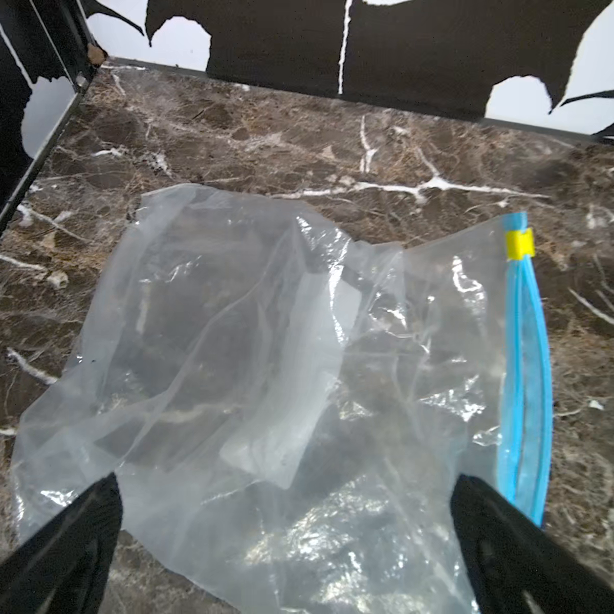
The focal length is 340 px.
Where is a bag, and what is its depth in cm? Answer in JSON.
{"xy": [380, 401], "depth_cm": 23.5}
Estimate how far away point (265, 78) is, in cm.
38.9
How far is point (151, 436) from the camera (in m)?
0.221
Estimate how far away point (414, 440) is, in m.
0.225
